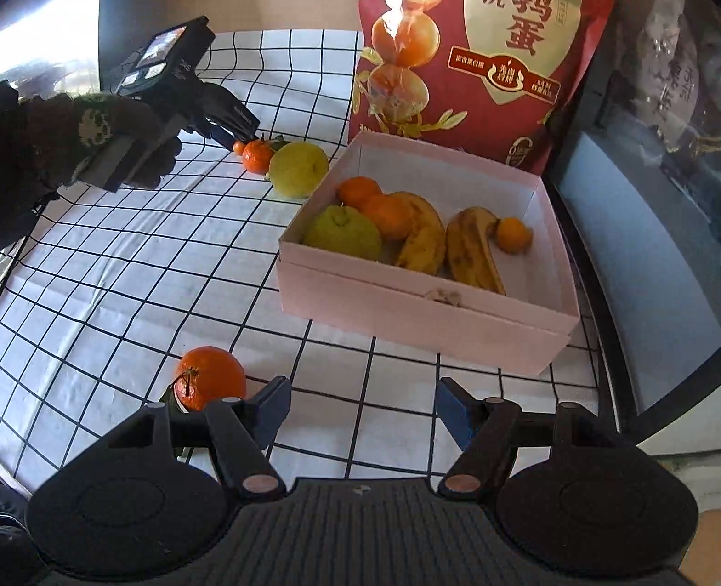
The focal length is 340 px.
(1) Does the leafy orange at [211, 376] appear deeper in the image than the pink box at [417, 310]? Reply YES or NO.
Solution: NO
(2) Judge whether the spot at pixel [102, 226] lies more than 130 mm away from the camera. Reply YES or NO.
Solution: YES
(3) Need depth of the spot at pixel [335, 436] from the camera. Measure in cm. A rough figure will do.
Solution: 20 cm
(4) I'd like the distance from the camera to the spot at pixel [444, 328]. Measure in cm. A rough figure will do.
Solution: 22 cm
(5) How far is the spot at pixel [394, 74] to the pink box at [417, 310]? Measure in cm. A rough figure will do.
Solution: 28 cm
